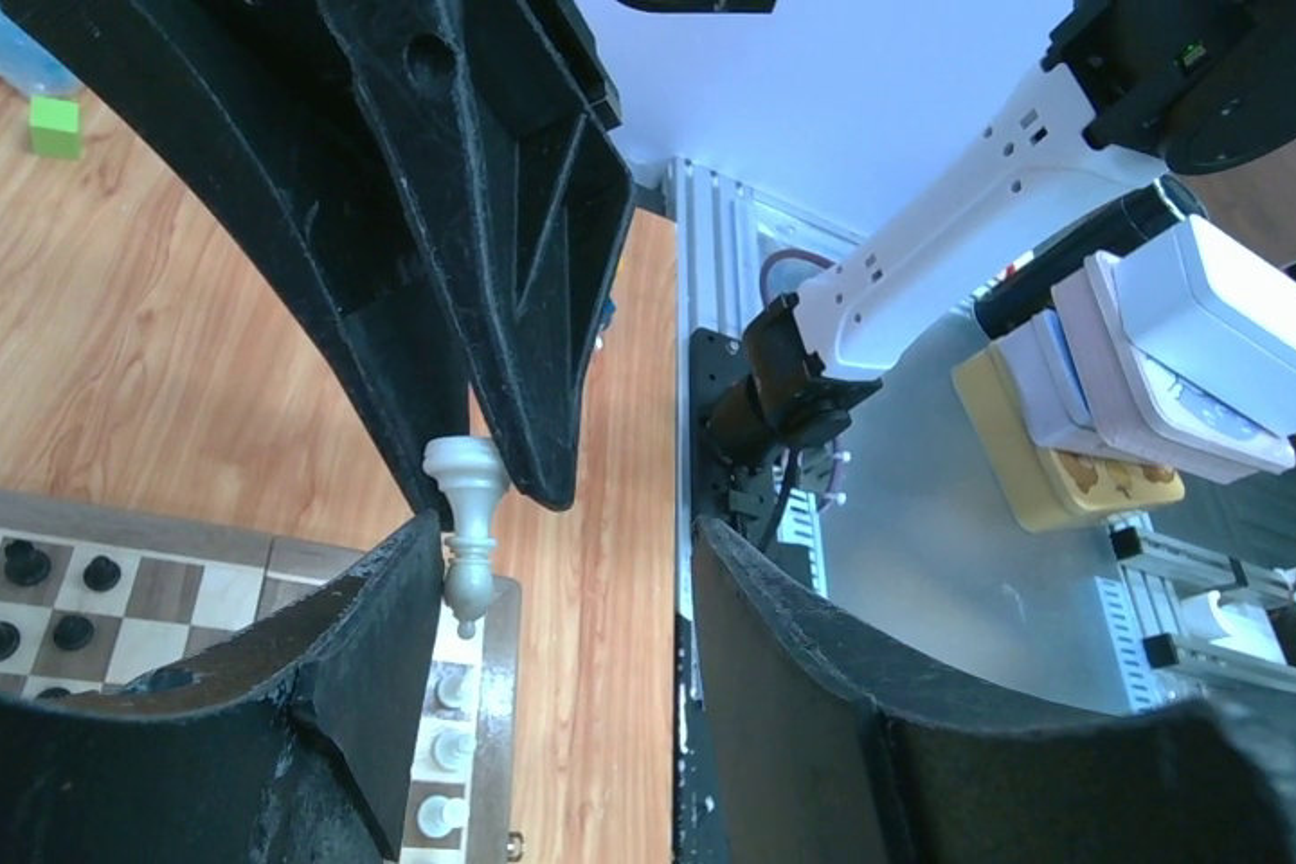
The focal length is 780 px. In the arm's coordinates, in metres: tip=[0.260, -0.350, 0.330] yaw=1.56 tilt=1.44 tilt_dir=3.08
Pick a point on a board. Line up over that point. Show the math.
Board: pixel (213, 576)
Going straight down, the gripper lands at: (342, 761)
Gap right in the image: about -0.081 m
Gap up in the image: about 0.078 m
Image right, in the arm's axes = (cos(yaw), sin(yaw)) = (cos(1.56), sin(1.56)) = (0.011, 1.000)
Image up, in the arm's axes = (-sin(yaw), cos(yaw)) = (-1.000, 0.011)
Move = gap right * image right + gap up * image up = -0.081 * (0.011, 1.000) + 0.078 * (-1.000, 0.011) = (-0.079, -0.080) m
Target = tip + move = (0.260, -0.350) + (-0.079, -0.080) = (0.181, -0.430) m
Distance to move = sqrt((-0.079)^2 + (-0.080)^2) = 0.112 m
Already lined up (within 0.02 m)? 0.112 >= 0.02, so no
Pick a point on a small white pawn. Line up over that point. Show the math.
Small white pawn: pixel (445, 810)
Going straight down, the gripper lands at: (342, 761)
Gap right in the image: about 0.050 m
Gap up in the image: about -0.023 m
Image right, in the arm's axes = (cos(yaw), sin(yaw)) = (cos(1.56), sin(1.56)) = (0.011, 1.000)
Image up, in the arm's axes = (-sin(yaw), cos(yaw)) = (-1.000, 0.011)
Move = gap right * image right + gap up * image up = 0.050 * (0.011, 1.000) + (-0.023) * (-1.000, 0.011) = (0.024, 0.050) m
Target = tip + move = (0.260, -0.350) + (0.024, 0.050) = (0.284, -0.300) m
Distance to move = sqrt(0.024^2 + 0.050^2) = 0.055 m
Already lined up (within 0.02 m)? 0.055 >= 0.02, so no
